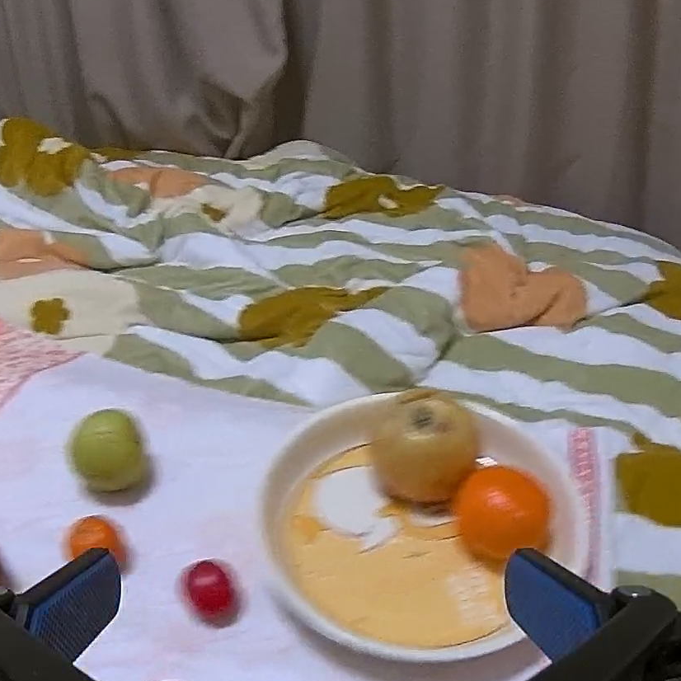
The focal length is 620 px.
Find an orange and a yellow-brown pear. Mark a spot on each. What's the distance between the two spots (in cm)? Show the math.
Orange: at (502, 513), depth ≈ 33.0 cm
Yellow-brown pear: at (424, 451), depth ≈ 35.7 cm
Difference across the image ≈ 5.3 cm
Depth difference = 35.7 - 33.0 = 2.7 cm
Total distance = √(difference across the image² + depth difference²) = √(5.3² + 2.7²) = 5.9 cm
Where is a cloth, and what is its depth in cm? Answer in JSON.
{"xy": [218, 430], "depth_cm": 44.8}
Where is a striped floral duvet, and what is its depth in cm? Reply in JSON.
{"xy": [300, 290], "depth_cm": 92.3}
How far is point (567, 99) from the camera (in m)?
1.155
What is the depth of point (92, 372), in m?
0.524
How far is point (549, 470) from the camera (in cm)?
37.2
